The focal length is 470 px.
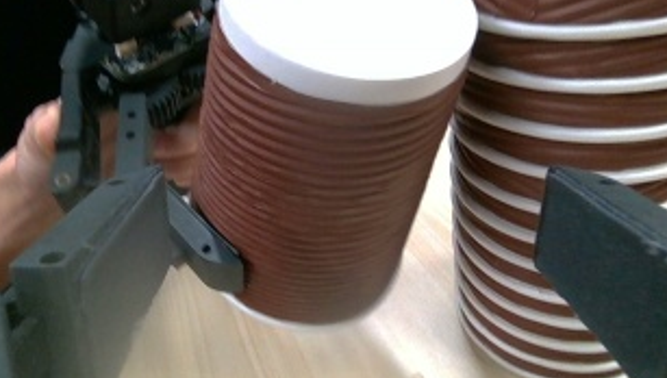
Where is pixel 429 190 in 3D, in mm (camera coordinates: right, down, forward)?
(64, 0, 323)

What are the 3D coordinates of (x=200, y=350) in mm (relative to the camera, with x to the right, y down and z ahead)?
(-70, 86, 252)

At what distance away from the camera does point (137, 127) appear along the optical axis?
0.544ft

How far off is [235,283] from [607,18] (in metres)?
0.124

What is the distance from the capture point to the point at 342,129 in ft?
0.343

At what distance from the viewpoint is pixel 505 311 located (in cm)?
19.6

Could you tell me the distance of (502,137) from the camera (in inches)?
5.89

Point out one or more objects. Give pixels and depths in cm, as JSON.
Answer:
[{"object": "cup", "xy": [329, 118], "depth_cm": 10.3}]

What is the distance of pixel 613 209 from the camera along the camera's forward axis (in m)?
0.079

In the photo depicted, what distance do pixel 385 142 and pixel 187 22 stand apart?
0.126 m

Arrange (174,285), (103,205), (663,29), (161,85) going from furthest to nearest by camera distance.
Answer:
(174,285) → (161,85) → (663,29) → (103,205)

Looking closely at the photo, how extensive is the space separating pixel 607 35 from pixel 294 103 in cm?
7.8

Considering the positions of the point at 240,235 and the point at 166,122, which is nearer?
the point at 240,235

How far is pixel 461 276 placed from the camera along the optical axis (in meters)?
0.220

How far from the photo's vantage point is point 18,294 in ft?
0.201

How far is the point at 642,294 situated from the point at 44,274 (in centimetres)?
8.4

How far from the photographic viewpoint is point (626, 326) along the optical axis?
0.077m

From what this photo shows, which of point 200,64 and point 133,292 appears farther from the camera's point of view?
point 200,64
